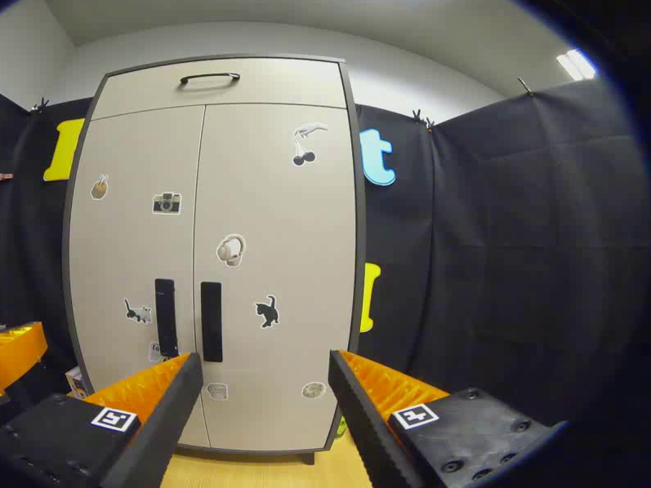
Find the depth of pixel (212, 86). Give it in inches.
~14.7 in.
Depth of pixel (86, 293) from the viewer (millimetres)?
~311 mm.
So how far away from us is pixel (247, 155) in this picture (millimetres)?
~387 mm.
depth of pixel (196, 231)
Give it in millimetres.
~364 mm.
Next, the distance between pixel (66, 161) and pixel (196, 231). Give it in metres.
~0.666 m.
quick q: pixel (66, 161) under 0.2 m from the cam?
No.
